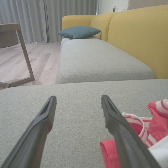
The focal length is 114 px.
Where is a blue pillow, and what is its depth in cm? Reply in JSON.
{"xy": [79, 32], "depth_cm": 155.0}
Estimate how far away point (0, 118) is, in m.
0.278
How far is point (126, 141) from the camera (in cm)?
6.6
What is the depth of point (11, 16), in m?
3.084
